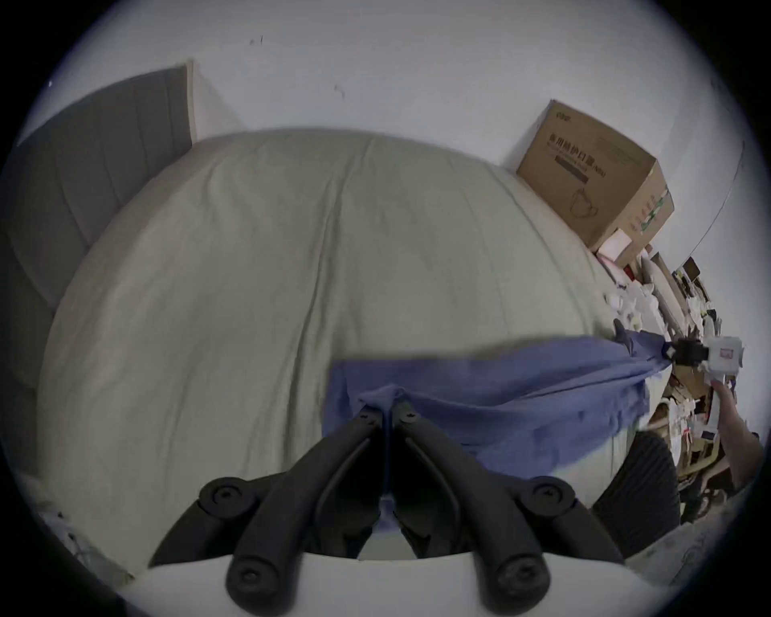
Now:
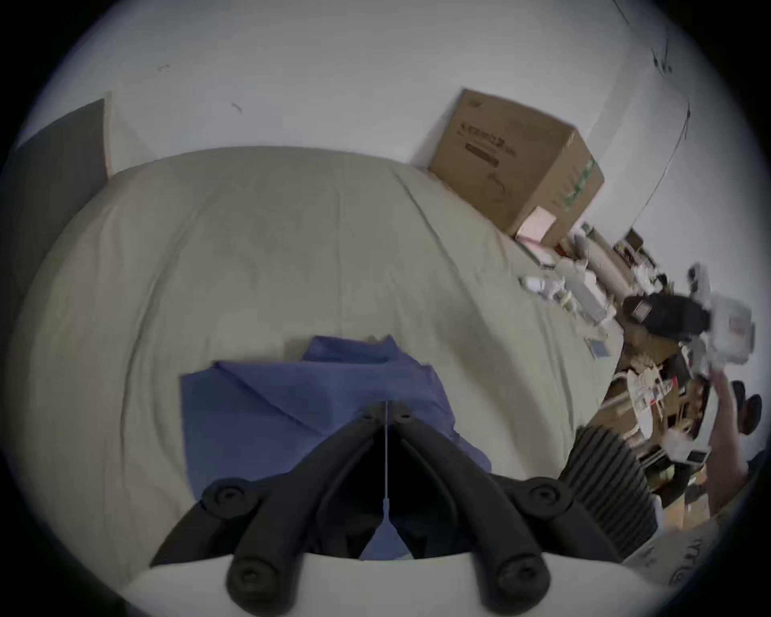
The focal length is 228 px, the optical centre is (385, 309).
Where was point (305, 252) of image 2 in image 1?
[462, 248]
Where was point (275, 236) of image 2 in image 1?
[431, 227]
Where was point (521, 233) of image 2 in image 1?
[601, 251]
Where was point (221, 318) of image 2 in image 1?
[411, 299]
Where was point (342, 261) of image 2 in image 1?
[492, 261]
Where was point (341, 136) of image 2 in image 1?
[441, 133]
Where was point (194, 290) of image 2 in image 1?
[372, 267]
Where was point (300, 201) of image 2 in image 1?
[436, 196]
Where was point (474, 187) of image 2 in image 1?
[563, 200]
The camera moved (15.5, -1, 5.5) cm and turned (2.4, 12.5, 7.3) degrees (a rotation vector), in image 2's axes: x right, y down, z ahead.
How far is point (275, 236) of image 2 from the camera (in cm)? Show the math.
Match in image 1: (431, 227)
Lens distortion: too large to triangulate
Depth ≈ 32.6 cm
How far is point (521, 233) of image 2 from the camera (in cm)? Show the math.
Match in image 1: (601, 251)
Lens distortion: too large to triangulate
Depth ≈ 74.8 cm
